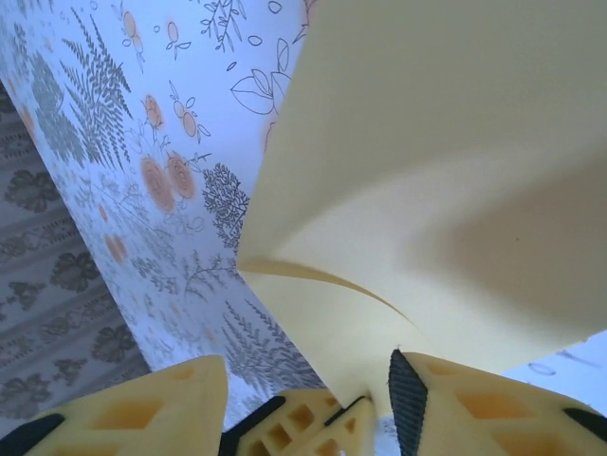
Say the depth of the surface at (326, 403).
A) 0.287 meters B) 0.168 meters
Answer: B)
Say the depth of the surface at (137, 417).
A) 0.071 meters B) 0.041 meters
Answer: A)
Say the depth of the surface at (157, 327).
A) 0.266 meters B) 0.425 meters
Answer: B)
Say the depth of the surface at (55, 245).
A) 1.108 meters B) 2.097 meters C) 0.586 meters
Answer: C)
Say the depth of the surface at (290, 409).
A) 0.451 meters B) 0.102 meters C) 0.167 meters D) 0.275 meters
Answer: C)
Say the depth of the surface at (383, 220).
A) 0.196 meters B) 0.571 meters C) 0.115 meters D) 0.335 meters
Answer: C)
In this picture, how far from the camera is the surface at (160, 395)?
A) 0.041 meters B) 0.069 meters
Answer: B)
